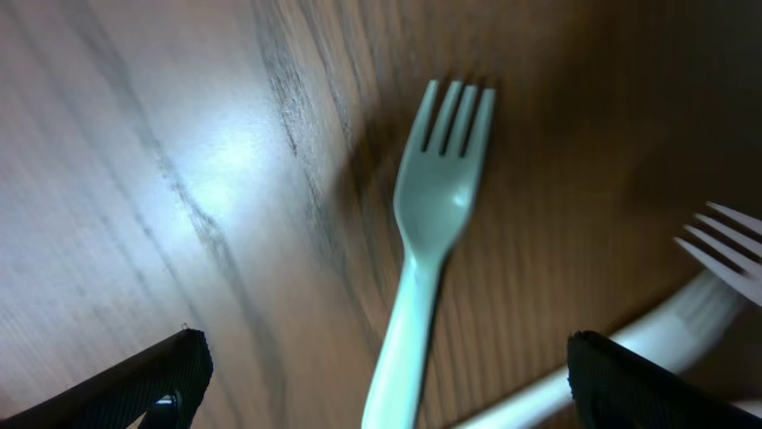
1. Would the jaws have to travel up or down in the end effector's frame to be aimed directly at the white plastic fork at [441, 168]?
up
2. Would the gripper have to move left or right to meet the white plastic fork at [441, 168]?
right
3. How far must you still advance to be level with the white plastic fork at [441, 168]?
4.8 cm
